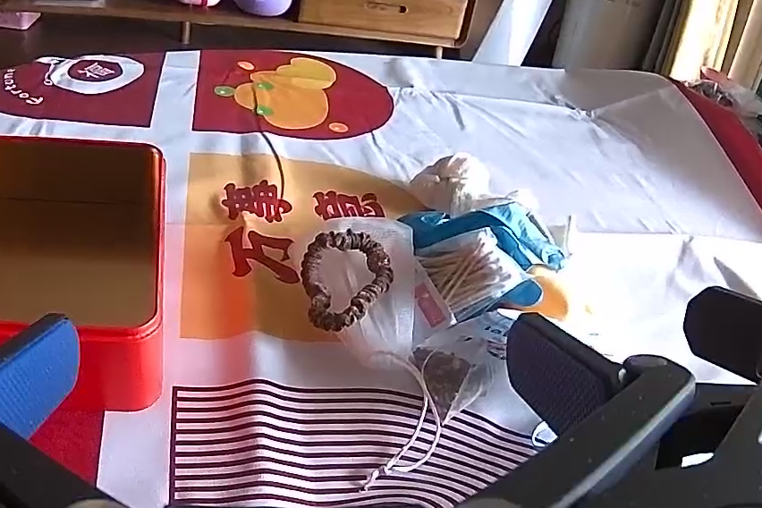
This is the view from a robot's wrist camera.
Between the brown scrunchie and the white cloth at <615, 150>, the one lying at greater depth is the white cloth.
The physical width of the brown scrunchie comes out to 5.9 cm.
